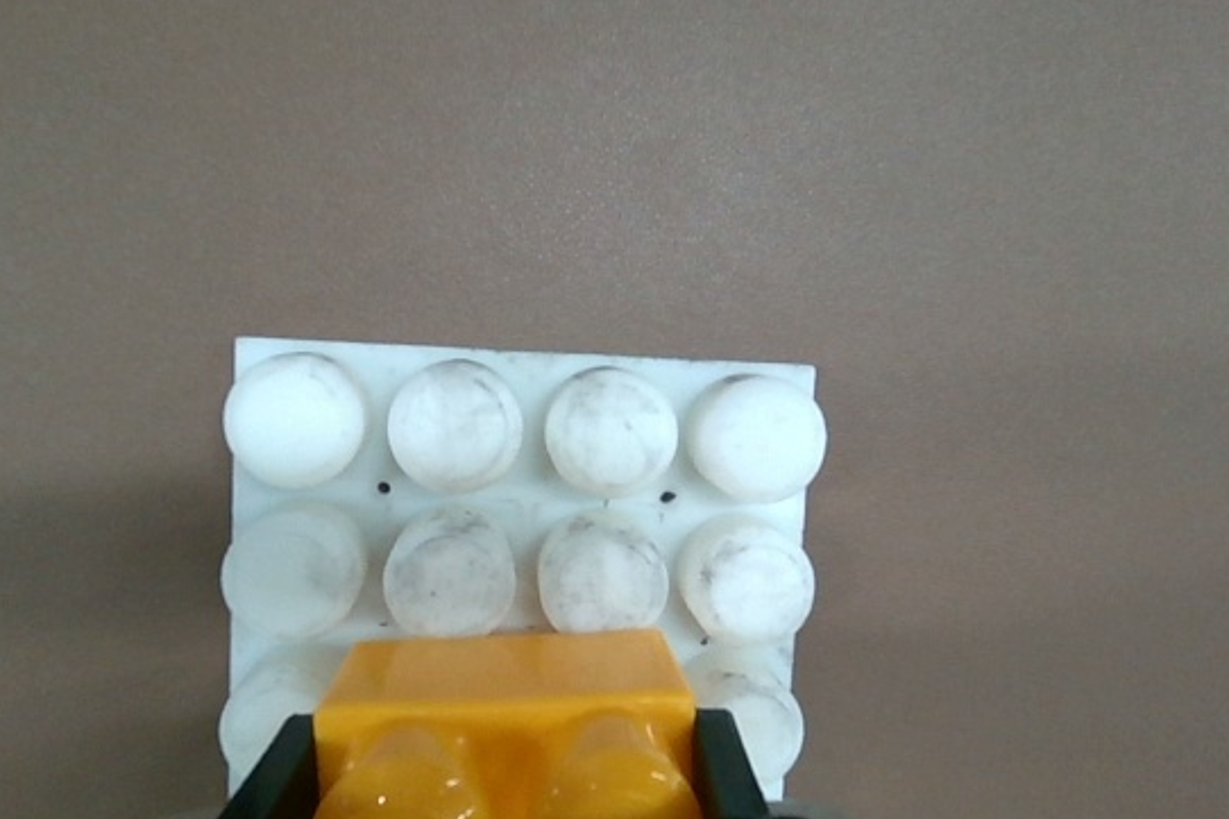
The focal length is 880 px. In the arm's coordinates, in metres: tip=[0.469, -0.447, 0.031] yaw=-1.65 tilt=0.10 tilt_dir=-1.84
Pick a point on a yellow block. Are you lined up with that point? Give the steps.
Yellow block: pixel (509, 781)
Spot straight below the gripper: (512, 750)
Offset right in the picture ≈ -0.001 m
Offset up in the picture ≈ 0.004 m
Picture right, in the arm's axes = (cos(yaw), sin(yaw)) = (cos(-1.65), sin(-1.65)) = (-0.079, -0.997)
Picture up, in the arm's axes = (-sin(yaw), cos(yaw)) = (0.997, -0.079)
Move = offset right * picture right + offset up * picture up = -0.001 * (-0.079, -0.997) + 0.004 * (0.997, -0.079) = (0.004, 0.001) m
Goal = tip + move = (0.469, -0.447) + (0.004, 0.001) = (0.473, -0.446) m
Distance to move = sqrt(0.004^2 + 0.001^2) = 0.004 m
Lined up (within 0.02 m)? 0.004 < 0.02, so yes
